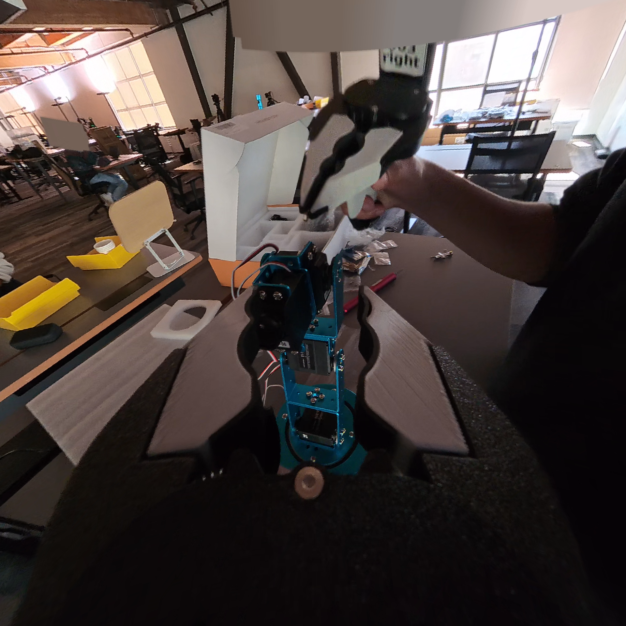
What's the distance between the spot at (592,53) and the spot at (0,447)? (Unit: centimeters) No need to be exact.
~677 centimeters

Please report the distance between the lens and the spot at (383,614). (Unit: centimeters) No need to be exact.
~4 centimeters

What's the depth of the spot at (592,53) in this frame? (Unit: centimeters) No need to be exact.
~371 centimeters

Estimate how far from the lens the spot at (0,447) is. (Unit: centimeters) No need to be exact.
~44 centimeters

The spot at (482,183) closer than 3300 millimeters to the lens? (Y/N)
Y

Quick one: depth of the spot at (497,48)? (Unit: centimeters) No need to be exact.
~424 centimeters

